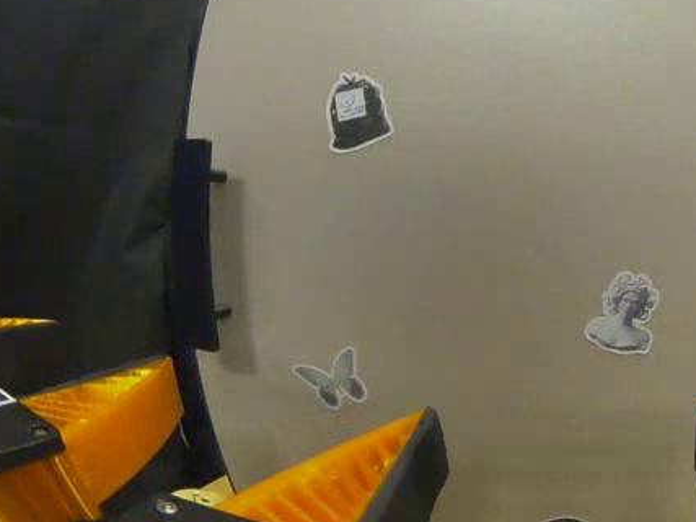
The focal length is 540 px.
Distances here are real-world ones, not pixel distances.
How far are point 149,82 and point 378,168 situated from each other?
734 millimetres

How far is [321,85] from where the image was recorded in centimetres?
31.9

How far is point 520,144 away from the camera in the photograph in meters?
0.269

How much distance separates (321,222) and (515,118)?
0.139 m

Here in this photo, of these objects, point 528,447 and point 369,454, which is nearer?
point 369,454

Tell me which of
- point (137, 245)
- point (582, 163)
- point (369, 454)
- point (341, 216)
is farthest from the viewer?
point (137, 245)

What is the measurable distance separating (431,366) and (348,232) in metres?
0.103

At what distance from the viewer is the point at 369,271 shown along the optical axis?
0.317 meters

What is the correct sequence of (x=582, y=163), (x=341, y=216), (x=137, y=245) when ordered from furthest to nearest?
(x=137, y=245) → (x=341, y=216) → (x=582, y=163)

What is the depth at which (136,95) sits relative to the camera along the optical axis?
32.92 inches

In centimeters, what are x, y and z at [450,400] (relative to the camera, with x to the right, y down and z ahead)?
(5.6, 9.6, 30.5)

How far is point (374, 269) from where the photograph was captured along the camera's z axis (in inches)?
12.42

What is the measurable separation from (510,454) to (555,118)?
0.231 metres

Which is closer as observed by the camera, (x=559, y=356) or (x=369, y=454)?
(x=369, y=454)

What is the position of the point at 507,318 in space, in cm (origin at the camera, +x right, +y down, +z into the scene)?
(8.8, 3.8, 28.4)

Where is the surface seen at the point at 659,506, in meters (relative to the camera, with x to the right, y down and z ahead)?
(0.173, 0.190, 0.258)

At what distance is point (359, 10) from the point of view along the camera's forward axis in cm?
30.4

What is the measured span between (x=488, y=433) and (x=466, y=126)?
20.8 centimetres

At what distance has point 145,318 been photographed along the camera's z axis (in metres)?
0.821

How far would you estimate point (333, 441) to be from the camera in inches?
13.50

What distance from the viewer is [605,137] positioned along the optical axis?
0.248 metres

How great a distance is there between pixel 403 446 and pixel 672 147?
22.4cm
